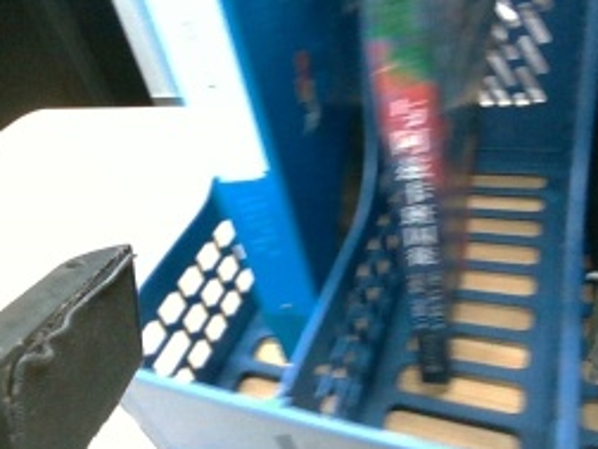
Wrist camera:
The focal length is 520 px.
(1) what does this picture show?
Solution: A close-up wrist view of a blue slotted rack holding a couple of upright book-like items, with a dark gripper finger at the lower left.
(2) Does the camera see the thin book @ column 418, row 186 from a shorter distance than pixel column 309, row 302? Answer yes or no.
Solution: Yes.
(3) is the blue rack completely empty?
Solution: No, there are items in it.
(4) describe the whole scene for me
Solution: A blue plastic rack with slotted sides and base sits on a light wood-colored surface, seen close up and a bit blurry. One compartment holds a blue and white book-like item, and the next holds a thin item with a green, red and dark spine. A dark gripper finger pokes in at the lower left, with a white surface behind it.
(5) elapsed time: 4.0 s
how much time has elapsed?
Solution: 4.0 s
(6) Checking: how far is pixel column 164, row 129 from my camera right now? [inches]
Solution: 21.3 inches.
